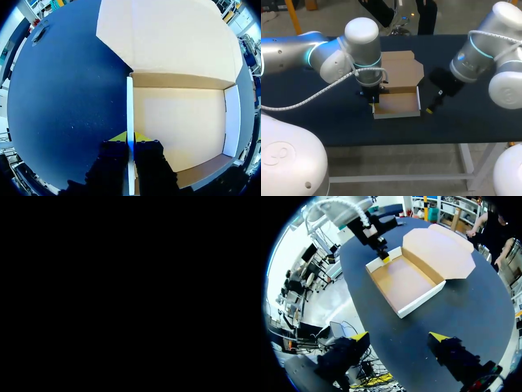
Q1. In this photo, does the tray at pixel x=179, y=122 lie less than 0.058 m from the point the shot was taken from?
A1. Nope.

Q2. How far would I have to move to get from the tray at pixel x=179, y=122 to the spot at pixel x=197, y=116 in a straight line?
A2. 0.033 m.

Q3. How far is the spot at pixel x=55, y=64 from me, looking through this camera?
A3. 0.126 m.

Q4. Tell me the distance from the viewpoint to the spot at pixel x=156, y=108.
A4. 0.113 m.

Q5. Say the depth of the spot at pixel x=94, y=37.
A5. 0.134 m.

